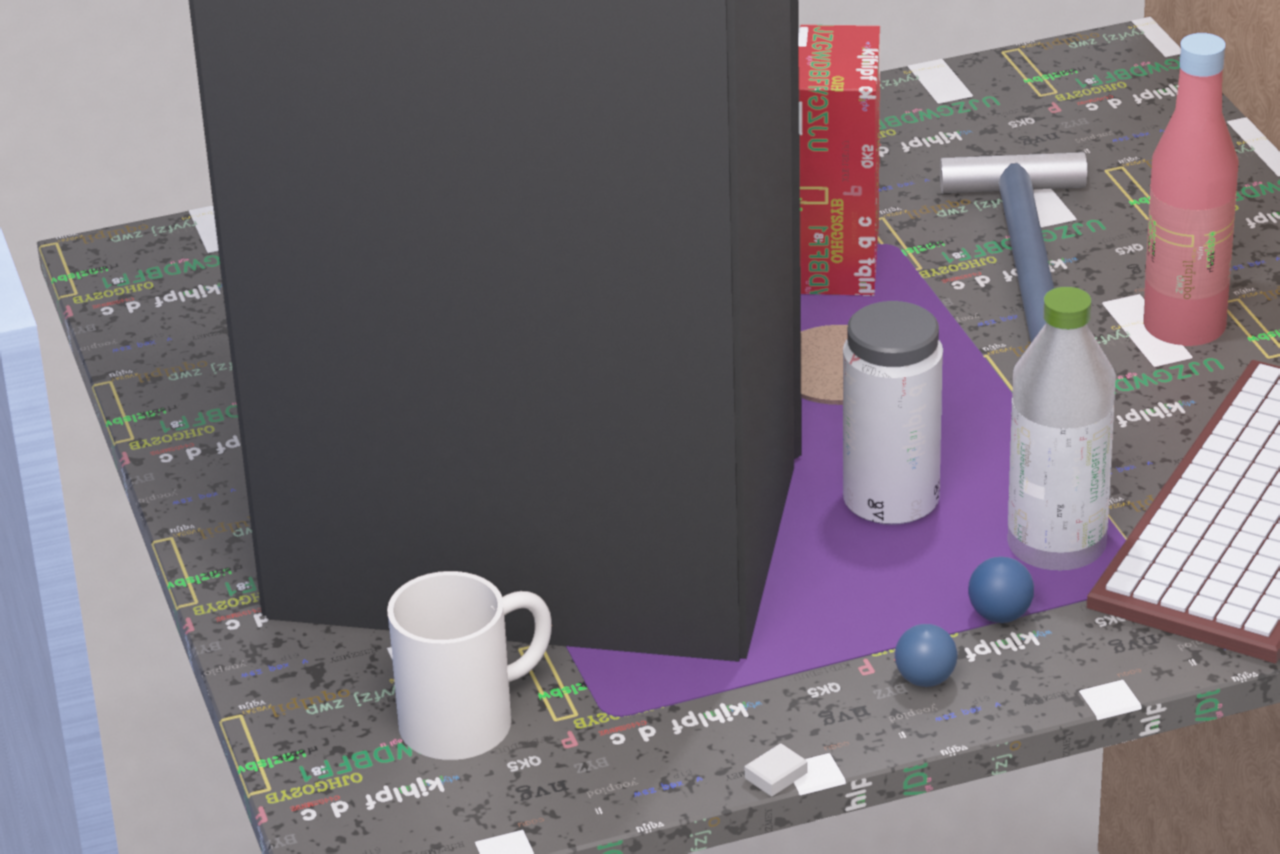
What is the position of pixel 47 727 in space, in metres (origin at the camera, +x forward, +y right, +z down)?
(2.086, -0.344, 0.174)

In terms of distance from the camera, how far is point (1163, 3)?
2.948 meters

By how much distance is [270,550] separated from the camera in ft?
7.623

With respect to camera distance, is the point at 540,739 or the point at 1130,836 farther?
the point at 1130,836

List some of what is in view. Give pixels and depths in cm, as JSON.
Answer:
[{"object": "box", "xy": [839, 158], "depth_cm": 258.2}]

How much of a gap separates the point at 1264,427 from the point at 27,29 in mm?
2848

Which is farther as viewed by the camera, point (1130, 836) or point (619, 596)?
point (1130, 836)

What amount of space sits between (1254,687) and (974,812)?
1.317m

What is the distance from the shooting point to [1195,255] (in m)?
2.540

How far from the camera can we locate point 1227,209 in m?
2.528

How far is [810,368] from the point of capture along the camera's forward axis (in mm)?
2567

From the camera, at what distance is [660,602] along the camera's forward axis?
2290 mm

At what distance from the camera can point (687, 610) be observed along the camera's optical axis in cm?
229.0

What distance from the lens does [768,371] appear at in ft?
7.553

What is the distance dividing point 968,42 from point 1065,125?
2.025 metres

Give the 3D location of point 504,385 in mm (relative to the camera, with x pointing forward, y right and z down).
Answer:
(2213, -83, -26)

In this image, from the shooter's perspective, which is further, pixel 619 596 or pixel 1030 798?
pixel 1030 798

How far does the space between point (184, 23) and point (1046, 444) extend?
2.844 m
